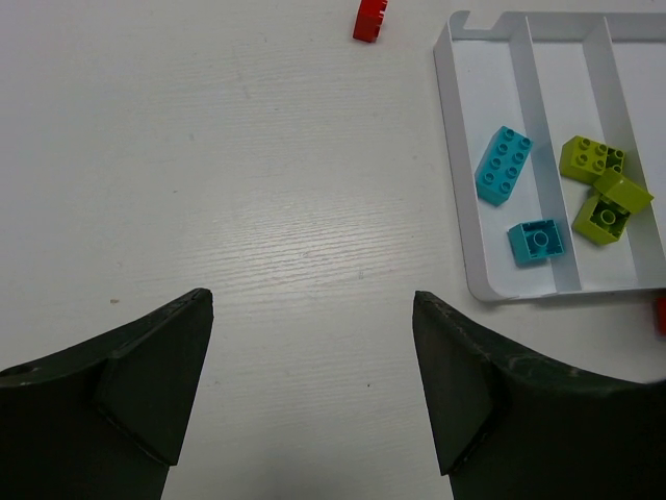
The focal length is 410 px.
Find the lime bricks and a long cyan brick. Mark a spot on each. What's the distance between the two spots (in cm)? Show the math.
Lime bricks: at (604, 214), depth ≈ 35.4 cm
Long cyan brick: at (502, 163), depth ≈ 35.0 cm
Gap in the image plane ≈ 10.2 cm
Depth gap = 35.4 - 35.0 = 0.4 cm
Total distance = sqrt(gap in the image plane^2 + depth gap^2) = sqrt(10.2^2 + 0.4^2) = 10.2 cm
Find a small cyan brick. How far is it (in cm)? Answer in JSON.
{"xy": [538, 240], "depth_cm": 34.9}
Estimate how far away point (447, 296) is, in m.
0.345
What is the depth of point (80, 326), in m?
0.313
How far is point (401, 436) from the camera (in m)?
0.317
